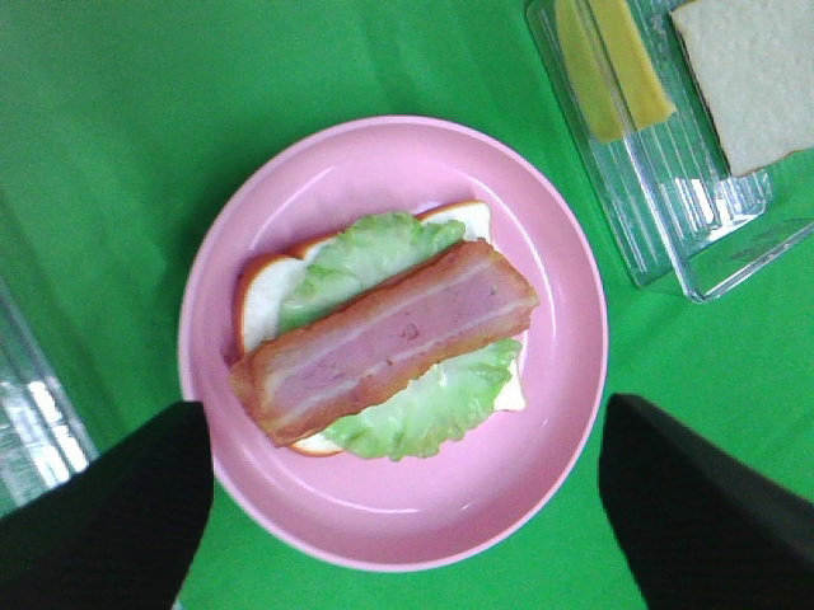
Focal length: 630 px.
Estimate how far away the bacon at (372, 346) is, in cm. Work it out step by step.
Actual size ≈ 13.9 cm
Opposite edges: (246, 410), (518, 273)
Apparent size = √((518 - 246)² + (410 - 273)²) = 305 px
Depth = focal length · actual size / apparent size = 630 · 13.9 / 305 = 28.7 cm
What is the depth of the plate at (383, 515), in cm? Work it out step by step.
Actual size ≈ 20.8 cm
Opposite edges: (309, 137), (482, 549)
Apparent size = √((482 - 309)² + (549 - 137)²) = 447 px
Depth = focal length · actual size / apparent size = 630 · 20.8 / 447 = 29.3 cm
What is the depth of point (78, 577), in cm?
7.4
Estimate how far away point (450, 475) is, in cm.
32.5
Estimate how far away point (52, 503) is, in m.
0.08
